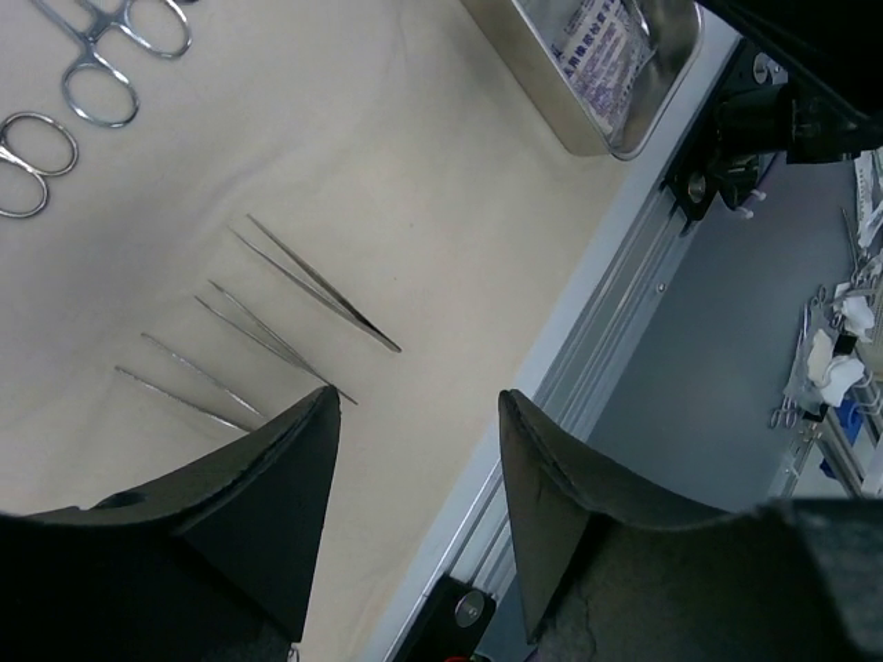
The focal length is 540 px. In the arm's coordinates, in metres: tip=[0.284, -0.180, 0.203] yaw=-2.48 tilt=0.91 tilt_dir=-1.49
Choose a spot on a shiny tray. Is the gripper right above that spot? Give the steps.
Shiny tray: pixel (553, 122)
Going straight down, the gripper lands at: (241, 321)
Gap right in the image ~ 0.234 m
Gap up in the image ~ 0.135 m
Image right, in the arm's axes = (cos(yaw), sin(yaw)) = (cos(-2.48), sin(-2.48)) = (-0.789, -0.614)
Image up, in the arm's axes = (-sin(yaw), cos(yaw)) = (0.614, -0.789)
Move = gap right * image right + gap up * image up = 0.234 * (-0.789, -0.614) + 0.135 * (0.614, -0.789) = (-0.102, -0.250) m
Target = tip + move = (0.284, -0.180) + (-0.102, -0.250) = (0.182, -0.430) m
Length of the move = sqrt((-0.102)**2 + (-0.250)**2) = 0.270 m
Lined up (within 0.02 m)? 0.270 >= 0.02, so no
